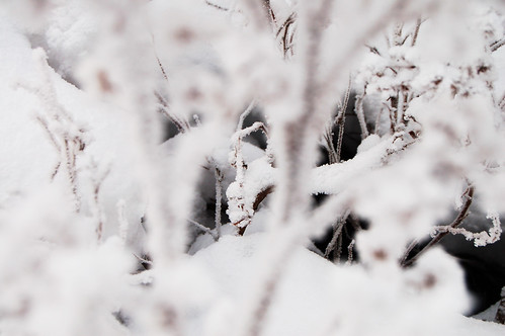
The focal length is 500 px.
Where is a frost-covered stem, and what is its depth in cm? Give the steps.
Pixel: (61, 130)
Edge pixels: (38, 49), (79, 211)
Size in the image = √((79 - 38)² + (211 - 49)²) = 167 px
Real size ≈ 13.6 cm
Depth = focal length · real size / size in the image = 500 · 13.6 / 167 = 40.7 cm
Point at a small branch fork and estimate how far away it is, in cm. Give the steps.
Pixel: (440, 232)
Edge pixels: (402, 266), (474, 190)
Size in the image = √((474 - 402)² + (266 - 190)²) = 105 px
Real size ≈ 10.7 cm
Depth = focal length · real size / size in the image = 500 · 10.7 / 105 = 51.0 cm
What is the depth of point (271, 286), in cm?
25.8
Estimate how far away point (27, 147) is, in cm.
51.3
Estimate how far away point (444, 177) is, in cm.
23.3
